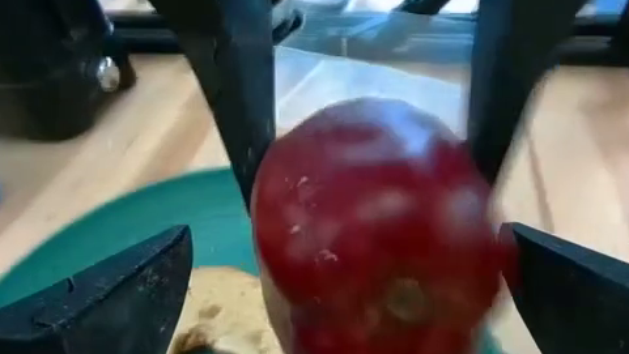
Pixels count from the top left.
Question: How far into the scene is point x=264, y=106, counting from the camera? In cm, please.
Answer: 11.1 cm

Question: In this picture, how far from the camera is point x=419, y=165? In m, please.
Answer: 0.089 m

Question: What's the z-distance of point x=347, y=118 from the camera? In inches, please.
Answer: 4.0 in

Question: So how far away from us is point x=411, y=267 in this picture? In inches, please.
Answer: 3.4 in

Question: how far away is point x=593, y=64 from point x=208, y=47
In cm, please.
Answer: 43.5 cm

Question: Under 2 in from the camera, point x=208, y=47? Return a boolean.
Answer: false

